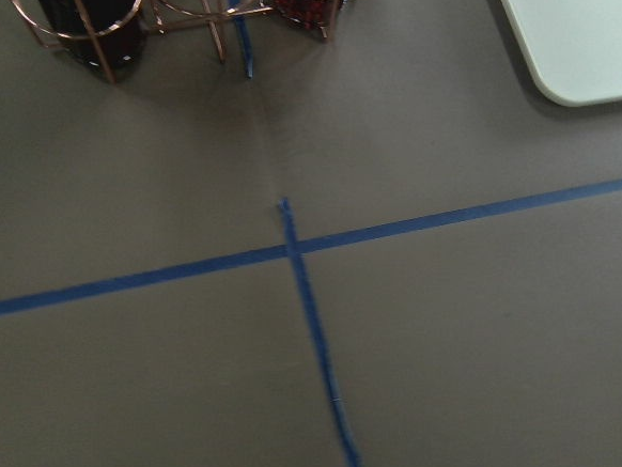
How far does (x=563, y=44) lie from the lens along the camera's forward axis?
17.78 inches

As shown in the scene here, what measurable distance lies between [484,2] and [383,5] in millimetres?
97

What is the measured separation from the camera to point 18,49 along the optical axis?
1.295ft

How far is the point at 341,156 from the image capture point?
39.7cm

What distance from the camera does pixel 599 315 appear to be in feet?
1.240

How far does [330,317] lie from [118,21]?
26.4cm

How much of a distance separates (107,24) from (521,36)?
1.119 feet

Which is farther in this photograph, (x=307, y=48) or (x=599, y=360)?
(x=307, y=48)

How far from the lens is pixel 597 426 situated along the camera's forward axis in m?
0.352

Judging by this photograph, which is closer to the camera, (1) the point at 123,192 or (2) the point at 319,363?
(2) the point at 319,363

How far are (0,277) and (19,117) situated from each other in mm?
123

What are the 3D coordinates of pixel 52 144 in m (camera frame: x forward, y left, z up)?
(0.375, 0.191, 0.066)

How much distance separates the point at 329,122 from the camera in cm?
40.5

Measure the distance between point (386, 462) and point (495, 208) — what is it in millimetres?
210

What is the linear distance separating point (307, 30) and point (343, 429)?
12.66 inches

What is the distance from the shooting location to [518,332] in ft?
1.206

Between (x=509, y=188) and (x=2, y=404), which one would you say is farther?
(x=509, y=188)

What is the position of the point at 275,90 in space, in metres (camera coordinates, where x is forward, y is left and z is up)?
(0.408, 0.029, 0.116)

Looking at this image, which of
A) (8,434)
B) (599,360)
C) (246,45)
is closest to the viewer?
(8,434)

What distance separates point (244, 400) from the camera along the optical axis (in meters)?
0.333

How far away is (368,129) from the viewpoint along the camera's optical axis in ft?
1.334

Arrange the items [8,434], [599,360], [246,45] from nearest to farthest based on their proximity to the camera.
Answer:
1. [8,434]
2. [599,360]
3. [246,45]

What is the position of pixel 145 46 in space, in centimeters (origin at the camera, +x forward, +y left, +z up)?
(40.8, 13.3, 15.1)
